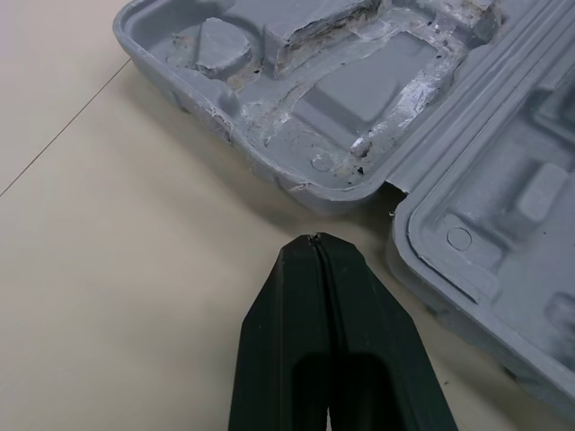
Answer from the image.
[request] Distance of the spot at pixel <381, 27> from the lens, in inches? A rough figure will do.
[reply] Somewhere near 6 in.
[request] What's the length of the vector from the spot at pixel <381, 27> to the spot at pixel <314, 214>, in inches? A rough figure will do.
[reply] It comes to 4 in.
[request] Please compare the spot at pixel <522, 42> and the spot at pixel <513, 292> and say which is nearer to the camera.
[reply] Going with the spot at pixel <513, 292>.
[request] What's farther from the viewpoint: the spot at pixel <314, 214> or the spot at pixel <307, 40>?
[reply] The spot at pixel <307, 40>.
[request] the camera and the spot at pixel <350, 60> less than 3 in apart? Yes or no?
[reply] No.
